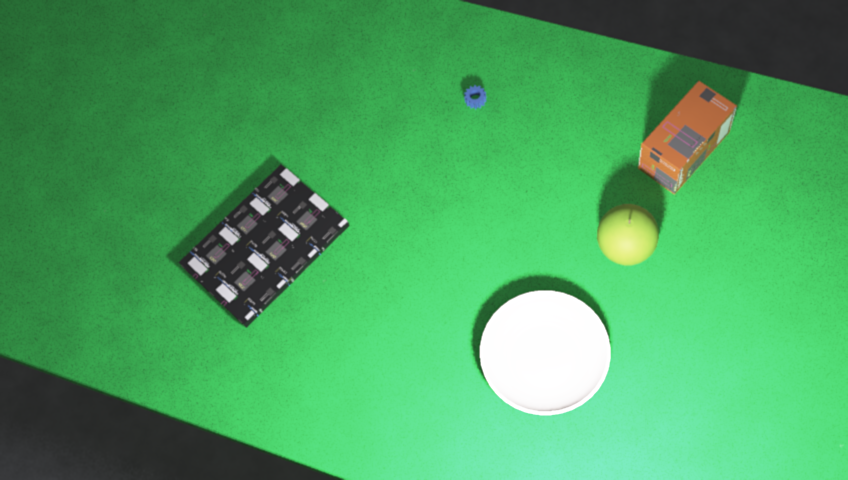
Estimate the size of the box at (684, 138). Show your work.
True size ~ 14.4 cm
Edges: (650, 177), (722, 96)
Size in pixels = sqrt((722 - 650)**2 + (177 - 96)**2) = 108 px
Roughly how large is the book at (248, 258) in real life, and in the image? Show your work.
True size ~ 20.1 cm
Edges: (212, 295), (314, 193)
Size in pixels = sqrt((314 - 212)**2 + (295 - 193)**2) = 144 px
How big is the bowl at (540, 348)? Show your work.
True size ~ 16.3 cm
Edges: (500, 308), (589, 397)
Size in pixels = sqrt((589 - 500)**2 + (397 - 308)**2) = 126 px
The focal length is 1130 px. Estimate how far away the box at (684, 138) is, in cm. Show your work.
Distance from the camera = focal length * true size / size in pixels = 1130 * 14.4 / 108 = 150.7 cm
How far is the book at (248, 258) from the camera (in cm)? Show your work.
Distance from the camera = focal length * true size / size in pixels = 1130 * 20.1 / 144 = 157.7 cm
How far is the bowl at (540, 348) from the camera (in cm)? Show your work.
Distance from the camera = focal length * true size / size in pixels = 1130 * 16.3 / 126 = 146.2 cm
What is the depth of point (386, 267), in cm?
155.9
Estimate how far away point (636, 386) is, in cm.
145.4
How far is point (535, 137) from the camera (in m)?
1.610
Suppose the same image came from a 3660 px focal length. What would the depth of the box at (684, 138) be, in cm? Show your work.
Distance from the camera = focal length * true size / size in pixels = 3660 * 14.4 / 108 = 488.0 cm
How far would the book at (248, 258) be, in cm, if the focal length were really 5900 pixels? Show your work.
Distance from the camera = focal length * true size / size in pixels = 5900 * 20.1 / 144 = 823.5 cm
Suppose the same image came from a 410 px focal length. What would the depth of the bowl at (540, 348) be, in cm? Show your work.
Distance from the camera = focal length * true size / size in pixels = 410 * 16.3 / 126 = 53.0 cm
